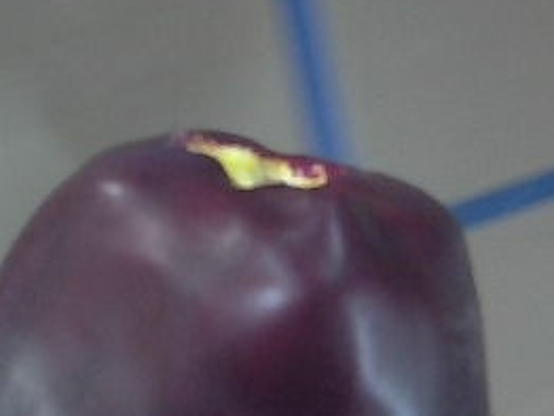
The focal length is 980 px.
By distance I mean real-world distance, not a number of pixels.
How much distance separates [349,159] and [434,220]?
148mm

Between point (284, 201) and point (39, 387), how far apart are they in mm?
44

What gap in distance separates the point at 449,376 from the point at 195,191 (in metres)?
0.046

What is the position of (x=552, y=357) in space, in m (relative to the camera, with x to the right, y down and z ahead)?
(0.089, 0.048, 0.346)

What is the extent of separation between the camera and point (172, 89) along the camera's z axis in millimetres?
287

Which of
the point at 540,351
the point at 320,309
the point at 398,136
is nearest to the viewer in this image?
the point at 320,309

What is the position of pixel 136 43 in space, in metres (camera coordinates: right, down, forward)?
(-0.040, -0.048, 0.280)

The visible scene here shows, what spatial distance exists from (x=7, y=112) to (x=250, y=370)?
0.526 ft

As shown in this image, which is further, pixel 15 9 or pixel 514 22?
pixel 514 22

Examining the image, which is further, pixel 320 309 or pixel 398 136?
pixel 398 136

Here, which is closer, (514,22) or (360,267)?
(360,267)

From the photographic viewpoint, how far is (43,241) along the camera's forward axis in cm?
15.0

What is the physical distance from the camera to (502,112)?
318mm

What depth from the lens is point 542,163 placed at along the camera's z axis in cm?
32.7

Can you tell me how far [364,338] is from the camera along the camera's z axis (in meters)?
0.145

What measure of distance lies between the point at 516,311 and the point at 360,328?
0.670 ft

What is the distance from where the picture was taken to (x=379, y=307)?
0.146m

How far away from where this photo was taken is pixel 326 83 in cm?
30.0

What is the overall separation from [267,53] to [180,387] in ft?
0.551

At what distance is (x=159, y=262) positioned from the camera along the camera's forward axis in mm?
142

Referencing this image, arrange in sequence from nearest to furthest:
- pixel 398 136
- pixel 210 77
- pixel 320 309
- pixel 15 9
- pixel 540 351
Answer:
pixel 320 309 < pixel 15 9 < pixel 210 77 < pixel 398 136 < pixel 540 351

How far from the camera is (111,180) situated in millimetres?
147

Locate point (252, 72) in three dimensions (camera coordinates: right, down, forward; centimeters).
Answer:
(-0.7, -4.0, 29.3)
